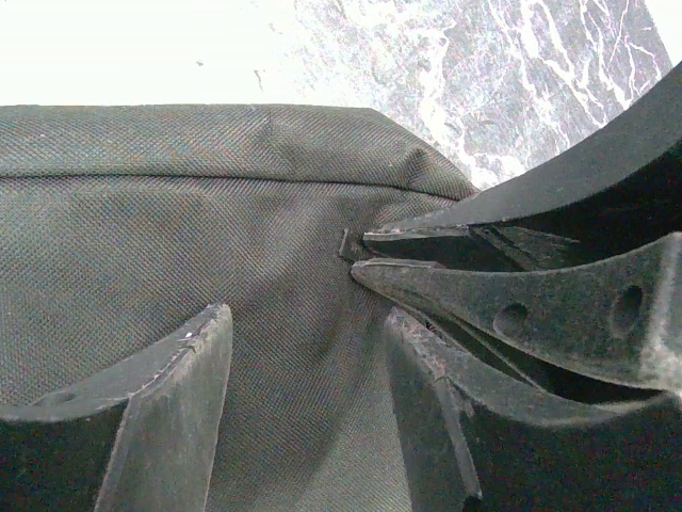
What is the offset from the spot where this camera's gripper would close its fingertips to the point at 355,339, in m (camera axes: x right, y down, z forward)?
(0.017, 0.010, 0.015)

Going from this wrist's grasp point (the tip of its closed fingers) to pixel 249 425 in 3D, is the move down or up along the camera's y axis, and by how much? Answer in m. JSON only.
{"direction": "down", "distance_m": 0.036}

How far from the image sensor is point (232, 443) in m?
0.145

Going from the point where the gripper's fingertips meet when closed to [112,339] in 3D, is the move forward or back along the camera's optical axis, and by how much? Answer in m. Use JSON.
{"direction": "back", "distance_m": 0.023}

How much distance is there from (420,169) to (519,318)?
0.262 ft

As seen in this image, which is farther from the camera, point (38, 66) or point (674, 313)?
point (38, 66)

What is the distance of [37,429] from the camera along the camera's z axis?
0.139 ft

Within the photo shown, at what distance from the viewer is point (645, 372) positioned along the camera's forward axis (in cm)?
6.5

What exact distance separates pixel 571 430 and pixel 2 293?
0.419ft

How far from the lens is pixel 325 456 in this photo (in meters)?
0.159

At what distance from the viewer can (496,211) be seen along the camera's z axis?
0.403ft

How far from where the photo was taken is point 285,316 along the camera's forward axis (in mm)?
150

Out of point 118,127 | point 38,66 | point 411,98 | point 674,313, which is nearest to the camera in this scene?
point 674,313

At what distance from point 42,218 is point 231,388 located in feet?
0.242

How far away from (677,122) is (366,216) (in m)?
0.099

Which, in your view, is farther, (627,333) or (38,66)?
(38,66)

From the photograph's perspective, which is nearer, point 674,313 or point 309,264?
point 674,313

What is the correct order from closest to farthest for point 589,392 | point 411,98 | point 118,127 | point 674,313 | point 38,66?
1. point 674,313
2. point 589,392
3. point 118,127
4. point 38,66
5. point 411,98

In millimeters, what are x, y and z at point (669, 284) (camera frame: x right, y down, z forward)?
(44, 4, 64)

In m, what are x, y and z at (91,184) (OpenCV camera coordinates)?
(-0.068, -0.020, 0.121)

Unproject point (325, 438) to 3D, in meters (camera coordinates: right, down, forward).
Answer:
(-0.005, 0.063, 0.158)

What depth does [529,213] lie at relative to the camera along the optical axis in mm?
111

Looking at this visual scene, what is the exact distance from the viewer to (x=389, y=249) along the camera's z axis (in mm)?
159

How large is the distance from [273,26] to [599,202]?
0.186 metres

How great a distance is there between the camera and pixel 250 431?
147 mm

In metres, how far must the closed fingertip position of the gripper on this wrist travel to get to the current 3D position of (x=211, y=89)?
0.125

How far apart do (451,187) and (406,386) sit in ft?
0.288
